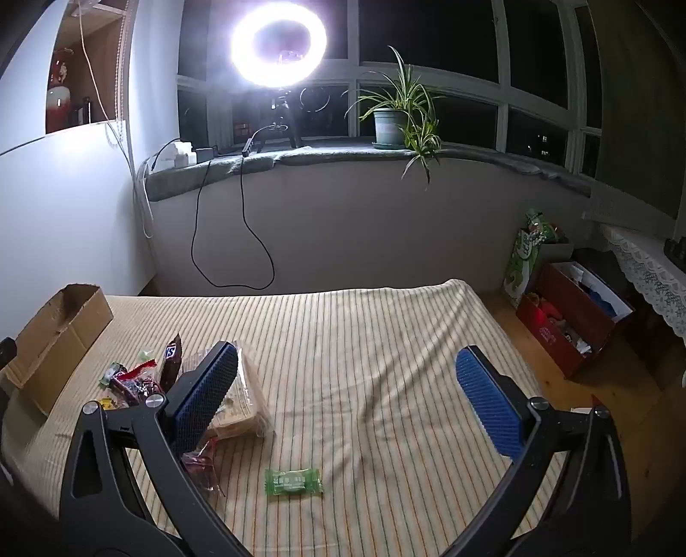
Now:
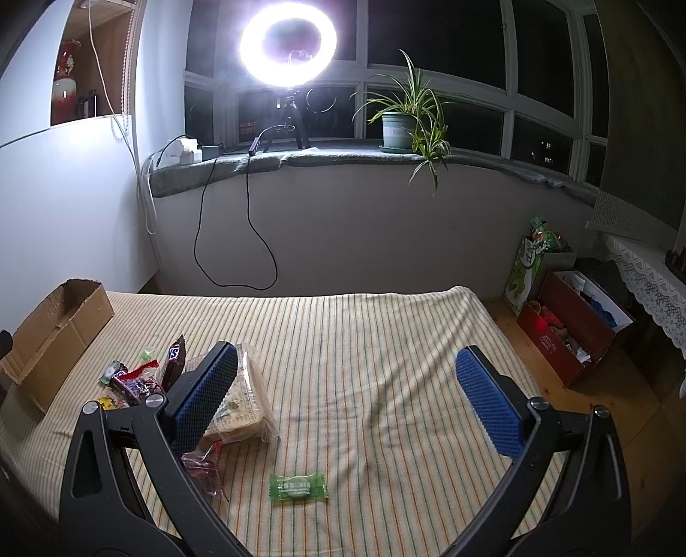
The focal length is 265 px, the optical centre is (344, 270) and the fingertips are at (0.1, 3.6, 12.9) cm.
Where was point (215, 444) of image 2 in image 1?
[211, 439]
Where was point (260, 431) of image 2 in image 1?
[254, 426]
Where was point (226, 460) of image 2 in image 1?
[222, 456]
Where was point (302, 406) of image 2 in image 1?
[297, 401]
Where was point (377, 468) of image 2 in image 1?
[371, 461]
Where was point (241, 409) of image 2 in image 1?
[236, 404]
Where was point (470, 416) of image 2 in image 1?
[466, 408]
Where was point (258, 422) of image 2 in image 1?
[253, 417]
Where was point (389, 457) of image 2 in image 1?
[384, 451]
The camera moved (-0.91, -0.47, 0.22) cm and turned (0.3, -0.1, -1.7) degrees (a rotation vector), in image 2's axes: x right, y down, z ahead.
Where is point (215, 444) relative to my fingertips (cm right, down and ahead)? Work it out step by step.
Same point in image 1: (211, 439)
Lens distortion: too large to triangulate
Depth ≈ 18.2 cm
Right of the camera ≈ -11.8 cm
Down from the camera ≈ 15.9 cm
From the fingertips = (right, down, depth) − fingertips = (-11.8, 15.9, 18.2) − (0.1, 3.6, 12.9) = (-11.9, 12.3, 5.3) cm
Is that point where the fingertips would close? no
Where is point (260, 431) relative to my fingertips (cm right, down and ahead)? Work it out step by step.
Same point in image 1: (254, 426)
Lens distortion: too large to triangulate
Depth ≈ 19.2 cm
Right of the camera ≈ -7.4 cm
Down from the camera ≈ 14.2 cm
From the fingertips = (right, down, depth) − fingertips = (-7.4, 14.2, 19.2) − (0.1, 3.6, 12.9) = (-7.5, 10.6, 6.3) cm
Is that point where the fingertips would close? no
